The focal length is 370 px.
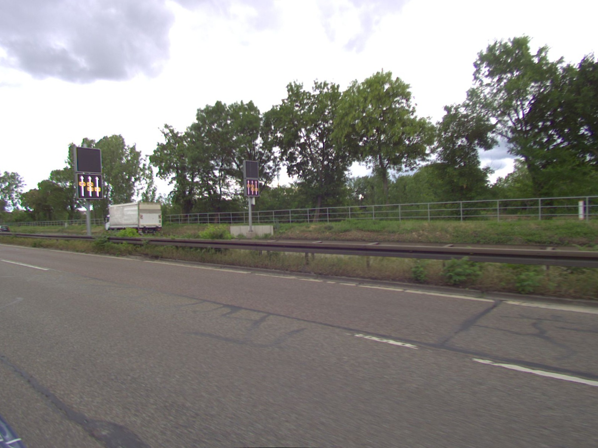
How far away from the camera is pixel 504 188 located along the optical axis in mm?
28545

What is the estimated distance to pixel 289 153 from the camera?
41261mm

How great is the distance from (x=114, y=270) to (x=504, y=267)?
11.8 metres

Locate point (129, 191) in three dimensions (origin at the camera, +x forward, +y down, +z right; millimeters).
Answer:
(64887, -5587, -30210)

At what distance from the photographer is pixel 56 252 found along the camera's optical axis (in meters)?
22.1

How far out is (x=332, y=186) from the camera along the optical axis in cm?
3672

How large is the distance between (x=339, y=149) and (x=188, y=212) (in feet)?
86.5

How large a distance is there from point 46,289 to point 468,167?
26.6 m

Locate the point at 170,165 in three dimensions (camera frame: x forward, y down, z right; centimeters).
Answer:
(4613, -714, -1626)

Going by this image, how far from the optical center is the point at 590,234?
18.1 metres

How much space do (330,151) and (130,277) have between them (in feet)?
108

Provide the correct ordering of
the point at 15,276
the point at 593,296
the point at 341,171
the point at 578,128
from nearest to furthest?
the point at 593,296 → the point at 15,276 → the point at 578,128 → the point at 341,171

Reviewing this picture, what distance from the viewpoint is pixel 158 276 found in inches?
441

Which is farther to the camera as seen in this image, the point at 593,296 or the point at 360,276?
the point at 360,276

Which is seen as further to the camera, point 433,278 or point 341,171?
point 341,171

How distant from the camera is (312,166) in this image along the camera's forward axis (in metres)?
41.9

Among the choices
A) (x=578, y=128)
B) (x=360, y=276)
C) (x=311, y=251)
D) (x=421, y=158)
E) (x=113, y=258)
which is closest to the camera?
(x=360, y=276)

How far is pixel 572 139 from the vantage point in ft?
79.0

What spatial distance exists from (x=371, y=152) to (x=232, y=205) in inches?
853

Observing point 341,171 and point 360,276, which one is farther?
point 341,171

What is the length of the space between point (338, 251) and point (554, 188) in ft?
68.7

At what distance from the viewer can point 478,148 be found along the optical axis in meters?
28.4

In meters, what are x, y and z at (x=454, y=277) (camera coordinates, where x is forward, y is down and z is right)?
(8.09, 1.10, 3.28)
